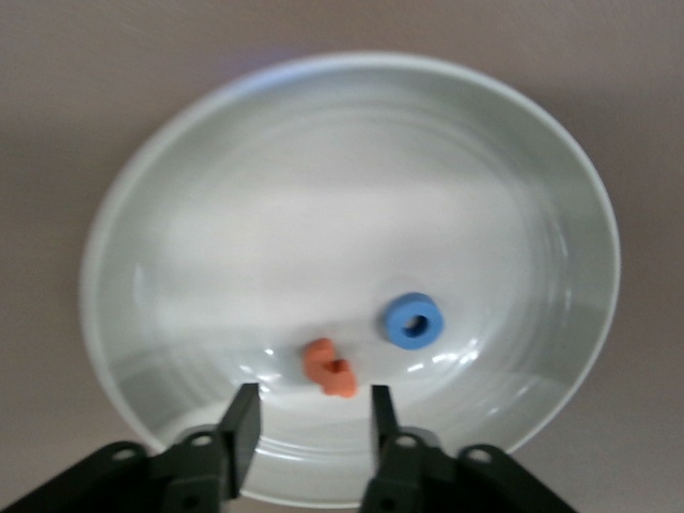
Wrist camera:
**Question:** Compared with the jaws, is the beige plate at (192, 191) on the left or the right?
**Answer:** left

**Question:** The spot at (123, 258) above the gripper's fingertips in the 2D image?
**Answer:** yes

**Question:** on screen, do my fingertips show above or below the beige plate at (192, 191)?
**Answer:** below

